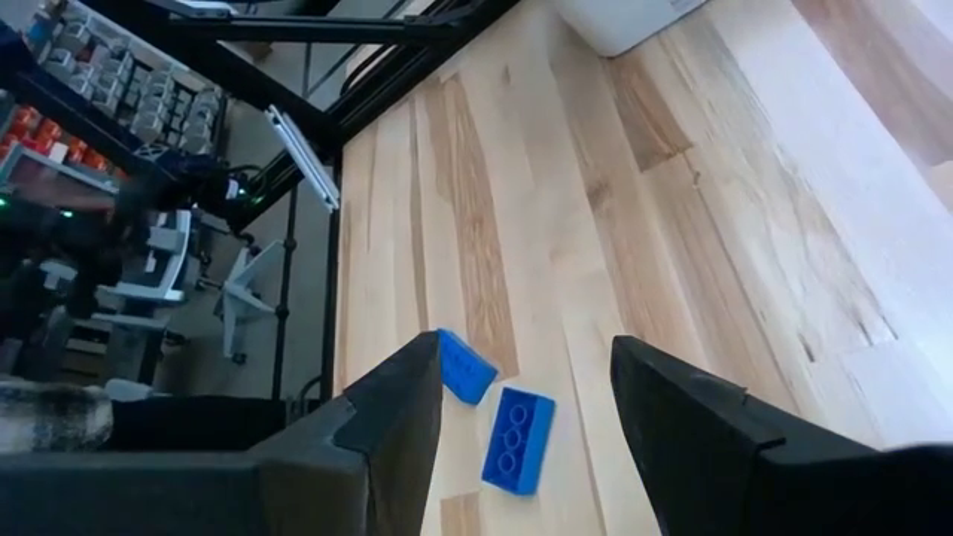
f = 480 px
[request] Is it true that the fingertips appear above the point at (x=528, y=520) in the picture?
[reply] yes
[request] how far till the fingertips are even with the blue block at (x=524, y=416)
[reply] about 17.4 centimetres
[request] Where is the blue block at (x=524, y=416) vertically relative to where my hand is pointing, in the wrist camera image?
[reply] down 14.9 centimetres
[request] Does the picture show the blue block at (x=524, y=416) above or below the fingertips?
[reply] below
